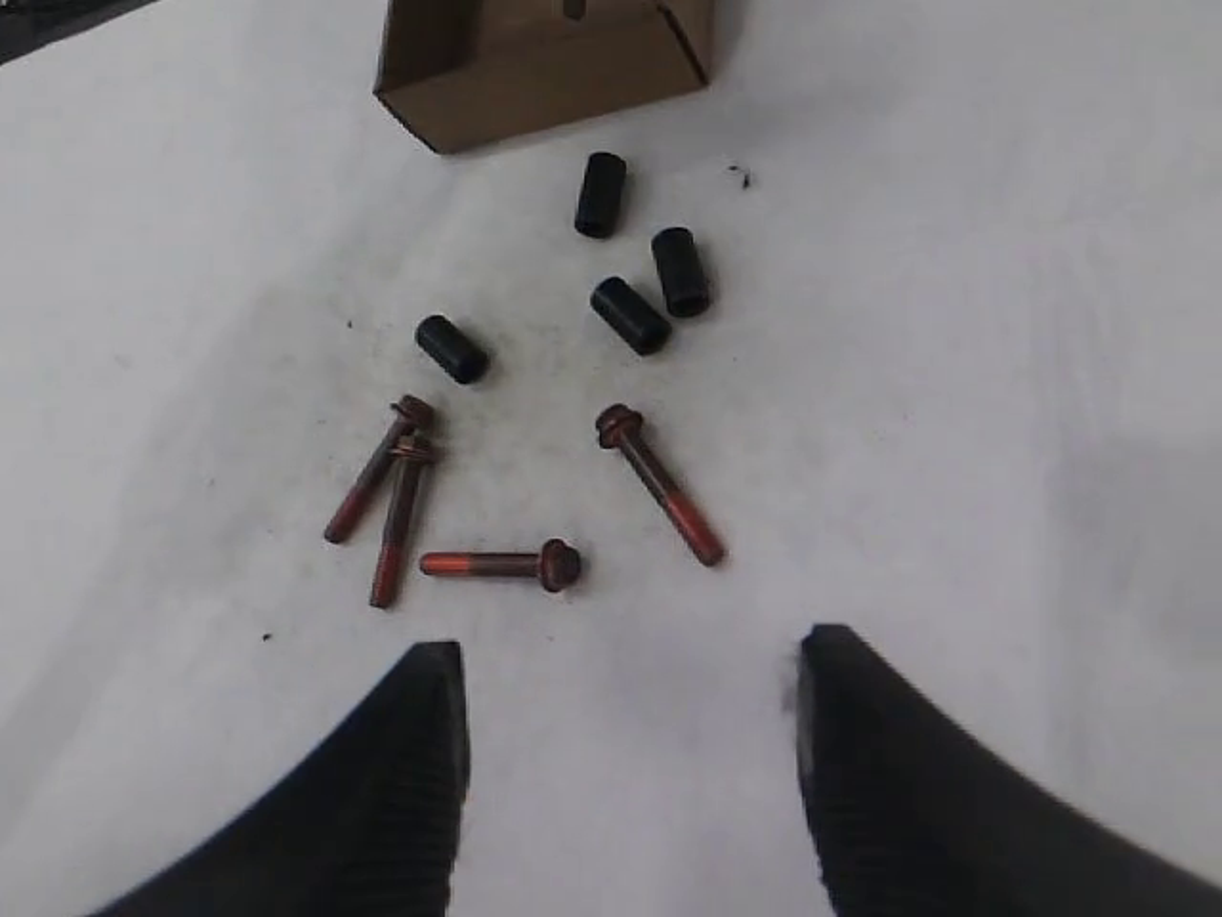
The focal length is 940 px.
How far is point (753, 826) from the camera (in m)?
0.302
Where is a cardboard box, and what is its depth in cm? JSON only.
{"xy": [472, 71], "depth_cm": 42.3}
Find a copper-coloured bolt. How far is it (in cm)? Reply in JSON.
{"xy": [617, 425], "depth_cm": 35.9}
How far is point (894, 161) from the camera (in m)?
0.359
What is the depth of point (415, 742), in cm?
9.1
